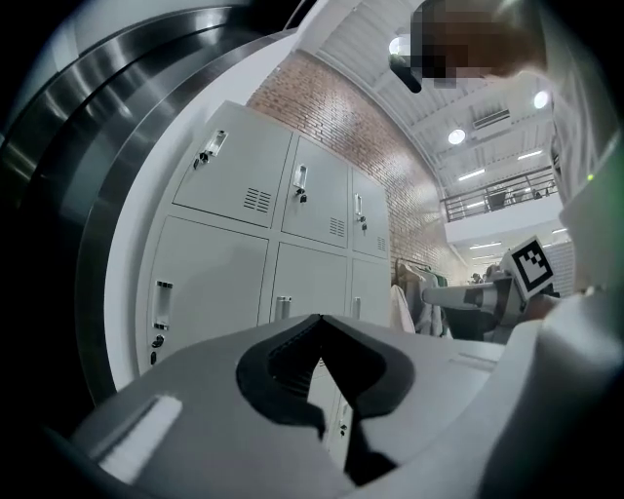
Operator: Estimate how far from the lens the spot at (230, 291) is.
A: 16 centimetres B: 30 centimetres
Robot: B
Operator: distance camera the spot at (230, 317)
A: 29 centimetres B: 6 centimetres C: 13 centimetres D: 64 centimetres
Robot: A
Operator: What's the camera's distance to the spot at (218, 254)?
A: 46 centimetres B: 20 centimetres C: 13 centimetres D: 30 centimetres
Robot: D
Operator: Which object, the spot at (214, 276) or the spot at (254, 262), has more distance to the camera?
A: the spot at (214, 276) B: the spot at (254, 262)
Robot: B
Operator: Camera distance of the spot at (230, 203)?
A: 7 centimetres B: 16 centimetres C: 33 centimetres D: 69 centimetres
Robot: C
Operator: Estimate the distance between the camera and the spot at (217, 287).
A: 19 centimetres B: 29 centimetres
Robot: B
